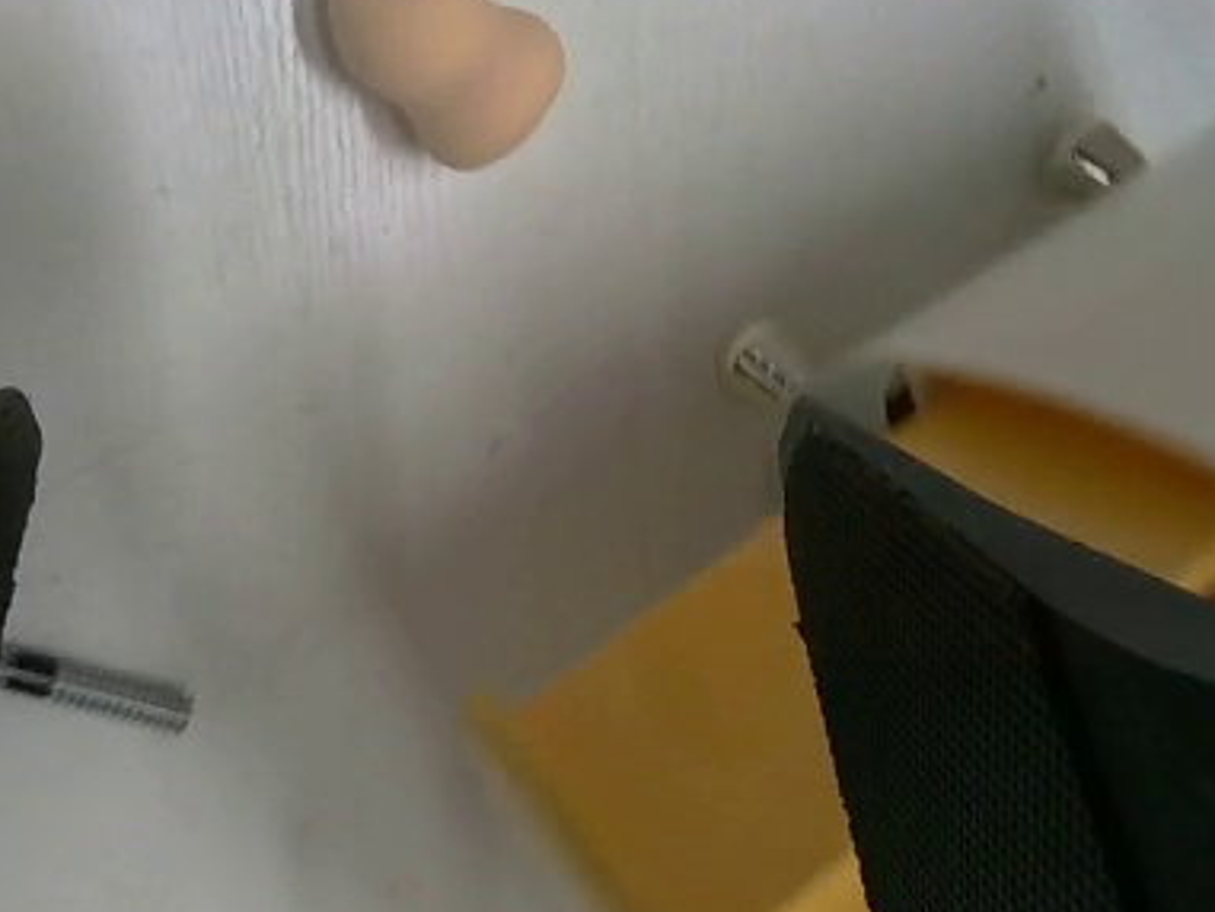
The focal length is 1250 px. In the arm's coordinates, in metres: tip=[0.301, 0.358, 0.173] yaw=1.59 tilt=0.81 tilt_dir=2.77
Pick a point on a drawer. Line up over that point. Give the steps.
Drawer: pixel (808, 773)
Going straight down, the gripper lands at: (185, 257)
Error right in the image: about 0.065 m
Error up in the image: about -0.061 m
Image right, in the arm's axes = (cos(yaw), sin(yaw)) = (cos(1.59), sin(1.59)) = (-0.019, 1.000)
Image up, in the arm's axes = (-sin(yaw), cos(yaw)) = (-1.000, -0.019)
Move = error right * image right + error up * image up = 0.065 * (-0.019, 1.000) + (-0.061) * (-1.000, -0.019) = (0.060, 0.066) m
Goal = tip + move = (0.301, 0.358) + (0.060, 0.066) = (0.361, 0.424) m
Distance to move = sqrt(0.060^2 + 0.066^2) = 0.089 m
Lined up before moving (within 0.02 m)? 0.089 >= 0.02, so no
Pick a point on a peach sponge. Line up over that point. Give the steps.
Peach sponge: pixel (441, 58)
Going straight down, the gripper lands at: (185, 257)
Error right in the image: about 0.056 m
Error up in the image: about 0.046 m
Image right, in the arm's axes = (cos(yaw), sin(yaw)) = (cos(1.59), sin(1.59)) = (-0.019, 1.000)
Image up, in the arm's axes = (-sin(yaw), cos(yaw)) = (-1.000, -0.019)
Move = error right * image right + error up * image up = 0.056 * (-0.019, 1.000) + 0.046 * (-1.000, -0.019) = (-0.047, 0.055) m
Goal = tip + move = (0.301, 0.358) + (-0.047, 0.055) = (0.254, 0.413) m
Distance to move = sqrt((-0.047)^2 + 0.055^2) = 0.072 m
Lined up before moving (within 0.02 m)? 0.072 >= 0.02, so no
